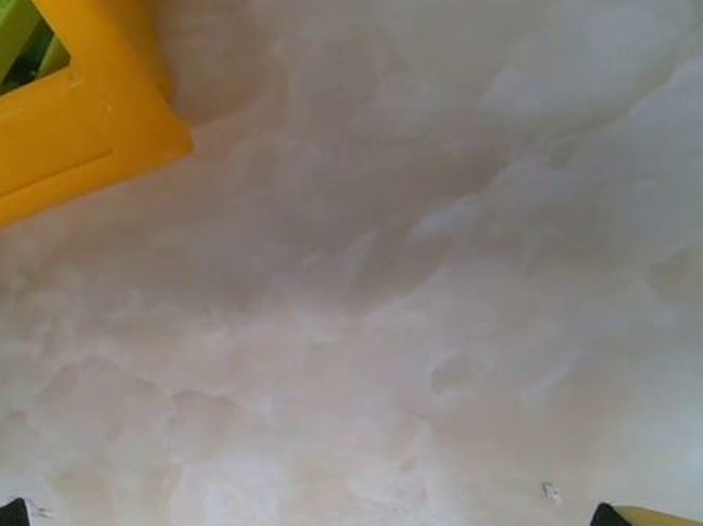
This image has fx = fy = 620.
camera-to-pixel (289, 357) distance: 16.4 centimetres
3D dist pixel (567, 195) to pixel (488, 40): 4.2 centimetres
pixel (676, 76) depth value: 14.6 centimetres
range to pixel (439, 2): 15.7 centimetres
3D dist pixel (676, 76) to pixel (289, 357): 11.2 centimetres
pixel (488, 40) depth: 15.5 centimetres
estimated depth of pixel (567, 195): 15.0 centimetres
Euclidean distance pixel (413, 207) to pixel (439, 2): 5.0 centimetres
